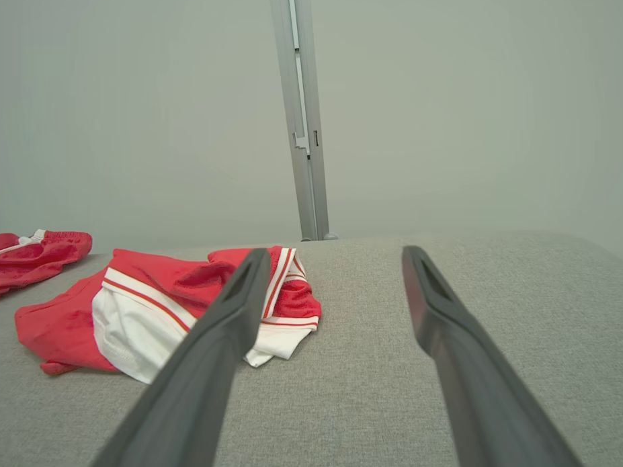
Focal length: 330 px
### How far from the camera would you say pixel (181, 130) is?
~0.707 metres

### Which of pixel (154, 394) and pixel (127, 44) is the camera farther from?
Pixel (127, 44)

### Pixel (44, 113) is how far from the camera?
~0.716 metres

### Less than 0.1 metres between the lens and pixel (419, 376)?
No

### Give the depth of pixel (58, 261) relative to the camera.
~0.503 metres

